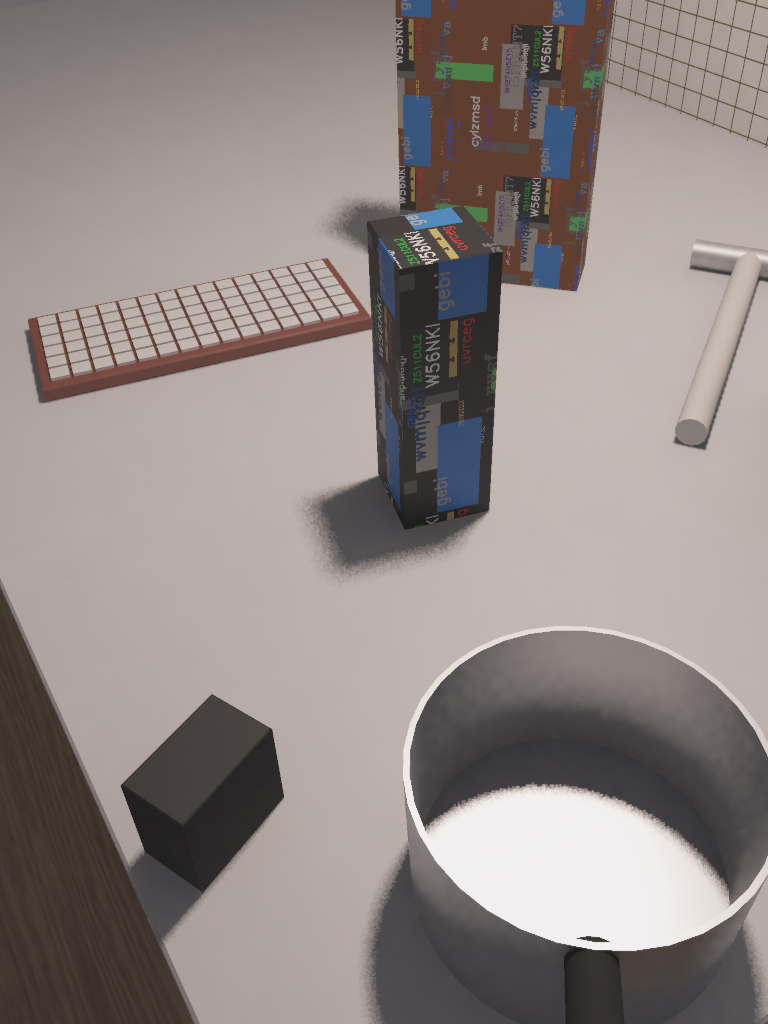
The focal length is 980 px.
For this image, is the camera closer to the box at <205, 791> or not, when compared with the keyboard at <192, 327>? Yes.
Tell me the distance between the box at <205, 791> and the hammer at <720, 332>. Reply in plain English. distance from the box at <205, 791> to the hammer at <720, 332> is roughly 0.606 m
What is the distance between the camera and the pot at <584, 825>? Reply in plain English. In this image, the depth of the pot at <584, 825> is roughly 0.525 m.
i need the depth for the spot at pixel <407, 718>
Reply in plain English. The camera sees the spot at pixel <407, 718> at a depth of 0.586 m.
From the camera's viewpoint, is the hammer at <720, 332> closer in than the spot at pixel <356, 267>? Yes.
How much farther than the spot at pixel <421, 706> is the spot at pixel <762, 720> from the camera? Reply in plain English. Measured from the camera, the spot at pixel <762, 720> sits behind the spot at pixel <421, 706> by 0.102 m.
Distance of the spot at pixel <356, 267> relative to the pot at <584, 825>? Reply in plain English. As the crow flies, the pot at <584, 825> to the spot at pixel <356, 267> is 0.659 m.
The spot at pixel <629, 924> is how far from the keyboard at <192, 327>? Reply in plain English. A straight line from the keyboard at <192, 327> to the spot at pixel <629, 924> would be 0.639 m long.
